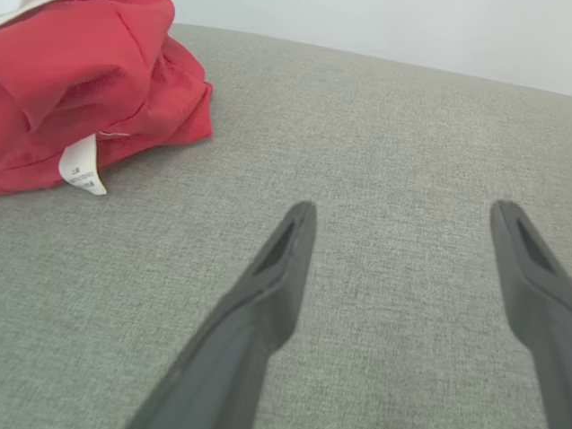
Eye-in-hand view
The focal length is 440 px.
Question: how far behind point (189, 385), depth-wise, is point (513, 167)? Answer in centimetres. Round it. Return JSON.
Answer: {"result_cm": 20}

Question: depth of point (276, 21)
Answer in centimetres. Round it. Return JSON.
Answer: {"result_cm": 63}

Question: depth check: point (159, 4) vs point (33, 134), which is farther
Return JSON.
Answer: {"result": "point (159, 4)"}

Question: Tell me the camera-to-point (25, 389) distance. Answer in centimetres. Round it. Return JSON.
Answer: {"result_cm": 19}

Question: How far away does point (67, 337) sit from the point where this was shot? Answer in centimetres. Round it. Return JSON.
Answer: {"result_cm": 20}

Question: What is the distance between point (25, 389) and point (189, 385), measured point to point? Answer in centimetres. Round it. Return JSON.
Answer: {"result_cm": 15}

